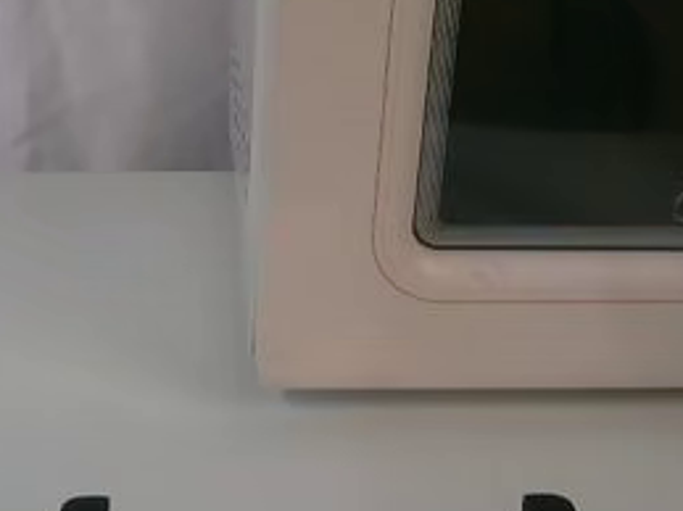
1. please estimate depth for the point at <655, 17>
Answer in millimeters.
354 mm.
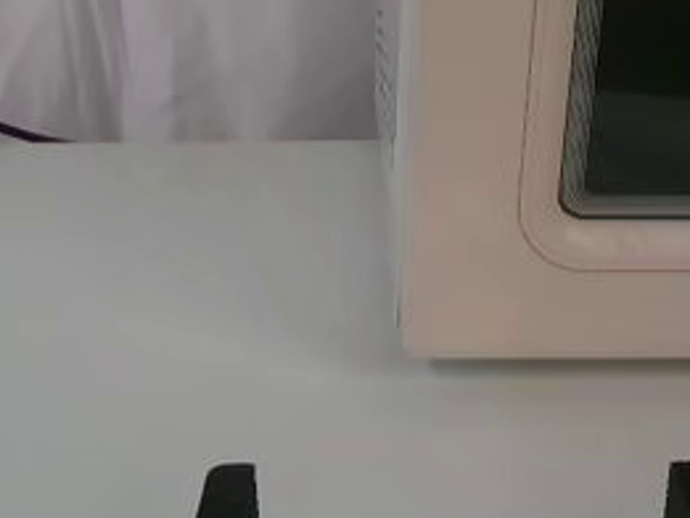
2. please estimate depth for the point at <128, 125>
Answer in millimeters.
696 mm.
